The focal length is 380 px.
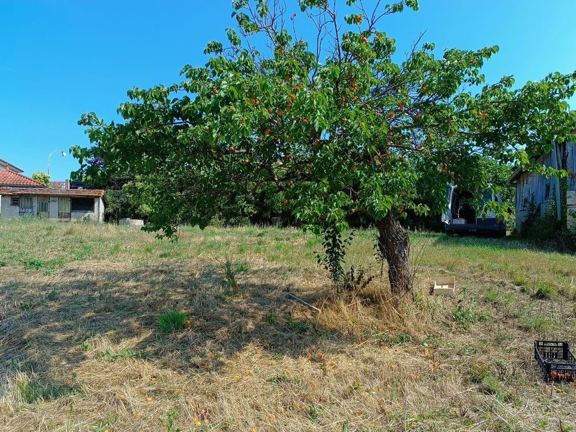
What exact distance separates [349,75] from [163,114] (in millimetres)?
2066

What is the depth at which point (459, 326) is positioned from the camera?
501cm

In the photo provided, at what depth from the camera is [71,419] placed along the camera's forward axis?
125 inches

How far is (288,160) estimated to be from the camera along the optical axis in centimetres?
465

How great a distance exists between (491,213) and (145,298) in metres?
14.2

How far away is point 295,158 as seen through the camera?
4699 millimetres

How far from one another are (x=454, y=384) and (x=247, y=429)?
1975 millimetres

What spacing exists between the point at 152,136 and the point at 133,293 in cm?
386

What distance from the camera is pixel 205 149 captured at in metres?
4.13

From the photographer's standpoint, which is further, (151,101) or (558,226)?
(558,226)

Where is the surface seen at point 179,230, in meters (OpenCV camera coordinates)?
(-4.11, 0.55, 14.34)

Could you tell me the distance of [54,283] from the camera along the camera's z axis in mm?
7199

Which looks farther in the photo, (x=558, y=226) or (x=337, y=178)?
(x=558, y=226)

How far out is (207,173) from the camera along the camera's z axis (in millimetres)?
4715

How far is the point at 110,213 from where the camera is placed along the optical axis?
30.7 m

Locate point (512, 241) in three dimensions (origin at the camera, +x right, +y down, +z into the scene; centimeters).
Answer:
(814, 93, 1371)

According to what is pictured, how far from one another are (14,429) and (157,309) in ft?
9.64

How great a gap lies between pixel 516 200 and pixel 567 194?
28.0ft

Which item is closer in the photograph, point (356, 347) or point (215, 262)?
point (356, 347)

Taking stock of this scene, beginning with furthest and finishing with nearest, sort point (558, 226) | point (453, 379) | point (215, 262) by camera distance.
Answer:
point (558, 226)
point (215, 262)
point (453, 379)

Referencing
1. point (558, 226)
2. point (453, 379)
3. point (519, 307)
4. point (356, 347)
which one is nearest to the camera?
point (453, 379)

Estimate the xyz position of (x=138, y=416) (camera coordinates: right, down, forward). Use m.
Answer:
(-1.26, 1.69, 3.18)

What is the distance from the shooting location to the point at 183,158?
4066 millimetres
